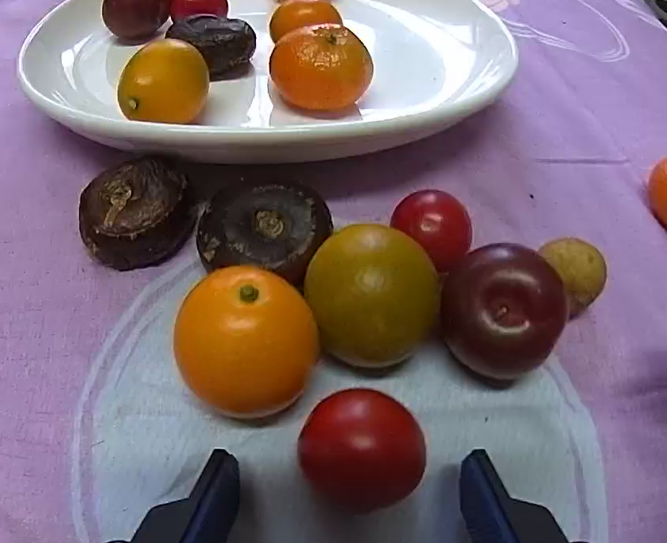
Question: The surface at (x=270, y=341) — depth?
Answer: Around 108 mm.

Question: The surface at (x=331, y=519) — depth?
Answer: Around 112 mm.

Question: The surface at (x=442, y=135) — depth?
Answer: Around 218 mm.

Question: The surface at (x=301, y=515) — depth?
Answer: Around 112 mm.

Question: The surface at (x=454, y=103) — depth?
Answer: Around 167 mm.

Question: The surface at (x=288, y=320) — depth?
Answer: Around 111 mm.

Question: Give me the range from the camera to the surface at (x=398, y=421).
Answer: The depth is 107 mm.

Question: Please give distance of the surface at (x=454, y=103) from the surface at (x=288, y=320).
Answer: Roughly 107 mm in a straight line.

